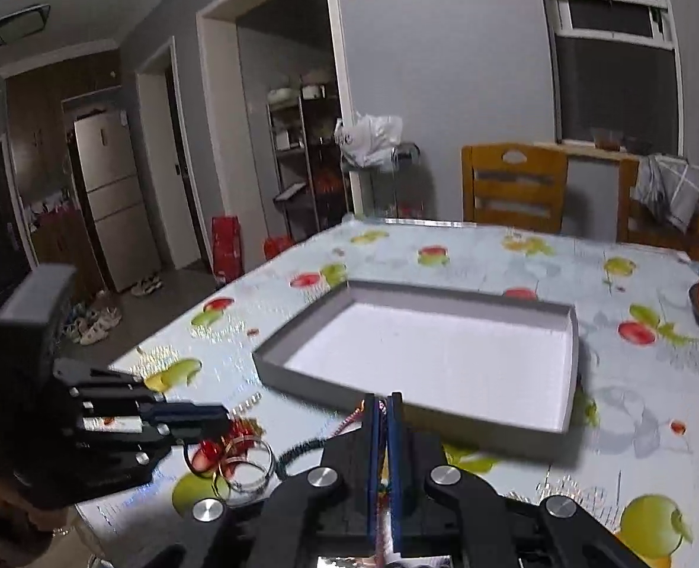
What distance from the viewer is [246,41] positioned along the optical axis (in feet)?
7.284

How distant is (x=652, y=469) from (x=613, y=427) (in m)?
0.055

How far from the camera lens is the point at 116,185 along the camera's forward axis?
9.411 feet

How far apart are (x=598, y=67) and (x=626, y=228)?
658 millimetres

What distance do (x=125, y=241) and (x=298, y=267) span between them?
3177 millimetres

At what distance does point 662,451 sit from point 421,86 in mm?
1521

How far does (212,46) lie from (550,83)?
2139 millimetres

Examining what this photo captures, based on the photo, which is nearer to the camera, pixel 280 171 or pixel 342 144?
pixel 342 144

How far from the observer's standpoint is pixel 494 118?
124.9cm

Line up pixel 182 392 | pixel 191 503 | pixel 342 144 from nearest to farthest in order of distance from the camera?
pixel 191 503 < pixel 182 392 < pixel 342 144

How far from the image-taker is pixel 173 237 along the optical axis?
129.16 inches

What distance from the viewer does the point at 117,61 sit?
103.37 inches

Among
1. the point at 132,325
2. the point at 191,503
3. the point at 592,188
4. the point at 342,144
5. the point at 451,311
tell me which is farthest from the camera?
the point at 132,325

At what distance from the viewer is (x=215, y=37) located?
6.602 feet

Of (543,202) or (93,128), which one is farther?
(93,128)

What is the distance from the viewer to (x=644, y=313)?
36.4cm

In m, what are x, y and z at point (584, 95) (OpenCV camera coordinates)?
(0.885, -0.769, 1.065)

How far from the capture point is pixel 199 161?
2.449 metres

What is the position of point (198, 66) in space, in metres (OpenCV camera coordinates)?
(-1.065, -1.522, 2.052)

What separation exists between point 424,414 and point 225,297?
0.431 m

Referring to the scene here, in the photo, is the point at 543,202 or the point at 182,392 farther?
the point at 543,202

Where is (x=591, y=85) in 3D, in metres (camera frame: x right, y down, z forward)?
(0.906, -0.805, 1.030)

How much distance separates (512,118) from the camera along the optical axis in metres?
1.209
